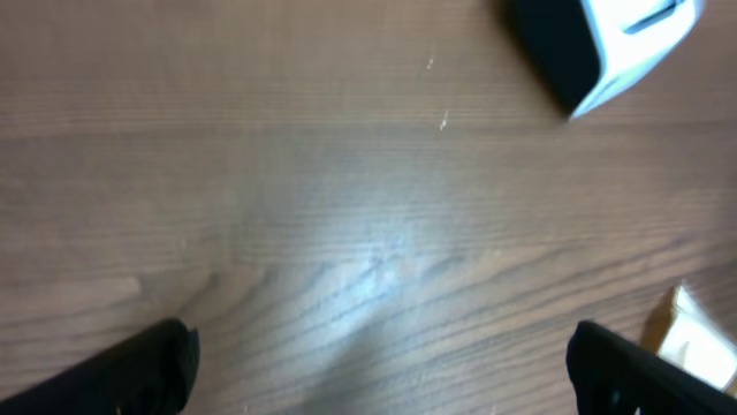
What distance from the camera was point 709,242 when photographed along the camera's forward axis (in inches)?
11.12

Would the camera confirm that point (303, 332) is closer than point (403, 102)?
Yes

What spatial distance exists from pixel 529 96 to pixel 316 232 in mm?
196

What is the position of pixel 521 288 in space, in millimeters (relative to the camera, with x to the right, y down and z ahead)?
(99, 52, 243)

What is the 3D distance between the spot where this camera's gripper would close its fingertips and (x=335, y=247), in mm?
135

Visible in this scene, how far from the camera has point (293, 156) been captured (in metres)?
0.239

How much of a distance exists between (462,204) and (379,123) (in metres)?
0.079

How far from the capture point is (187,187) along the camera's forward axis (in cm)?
22.1

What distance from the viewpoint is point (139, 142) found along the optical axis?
22.4cm

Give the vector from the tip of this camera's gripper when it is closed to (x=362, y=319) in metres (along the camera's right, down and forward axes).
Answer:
(-0.003, 0.031, 0.124)

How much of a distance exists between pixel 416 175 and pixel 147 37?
0.652ft

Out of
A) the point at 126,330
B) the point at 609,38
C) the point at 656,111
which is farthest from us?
the point at 656,111

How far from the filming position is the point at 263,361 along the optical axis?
0.666ft

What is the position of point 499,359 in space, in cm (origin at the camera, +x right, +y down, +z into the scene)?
(7.9, 9.2, 22.8)

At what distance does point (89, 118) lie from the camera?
0.222m

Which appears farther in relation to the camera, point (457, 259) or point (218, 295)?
point (457, 259)

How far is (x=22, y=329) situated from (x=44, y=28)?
0.595 feet

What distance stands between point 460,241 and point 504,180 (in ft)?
0.192

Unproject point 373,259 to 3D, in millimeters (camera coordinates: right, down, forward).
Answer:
(3, 31, 230)

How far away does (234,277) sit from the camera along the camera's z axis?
0.212 metres

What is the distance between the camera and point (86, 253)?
201 mm

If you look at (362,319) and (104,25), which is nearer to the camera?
(362,319)

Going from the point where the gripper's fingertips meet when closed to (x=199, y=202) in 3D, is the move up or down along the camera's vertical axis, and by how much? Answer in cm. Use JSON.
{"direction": "up", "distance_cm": 3.8}

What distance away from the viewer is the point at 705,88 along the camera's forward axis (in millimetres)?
330

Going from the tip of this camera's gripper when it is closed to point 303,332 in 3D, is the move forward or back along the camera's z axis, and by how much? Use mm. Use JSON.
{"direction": "forward", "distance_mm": 116}

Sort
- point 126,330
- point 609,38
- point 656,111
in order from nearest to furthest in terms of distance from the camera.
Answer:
point 126,330
point 609,38
point 656,111

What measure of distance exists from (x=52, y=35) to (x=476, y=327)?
32.1 centimetres
